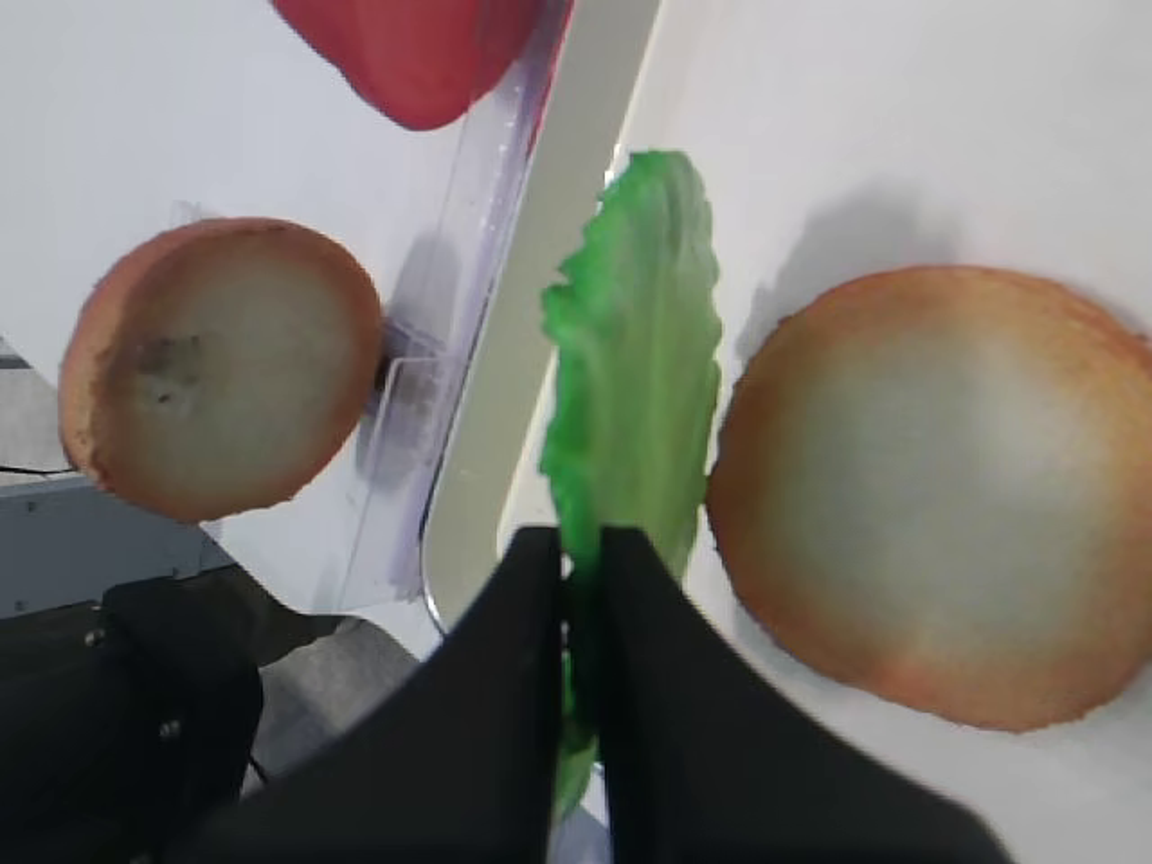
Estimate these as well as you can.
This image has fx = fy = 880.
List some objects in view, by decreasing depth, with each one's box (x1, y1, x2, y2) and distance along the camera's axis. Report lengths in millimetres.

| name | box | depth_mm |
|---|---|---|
| white tray | [0, 0, 567, 632] | 398 |
| clear plastic container | [328, 0, 569, 608] | 291 |
| round bread bun | [59, 218, 383, 522] | 250 |
| red toy tomato | [274, 0, 544, 130] | 217 |
| white tray | [619, 0, 1152, 864] | 210 |
| round bread bun | [707, 266, 1152, 731] | 180 |

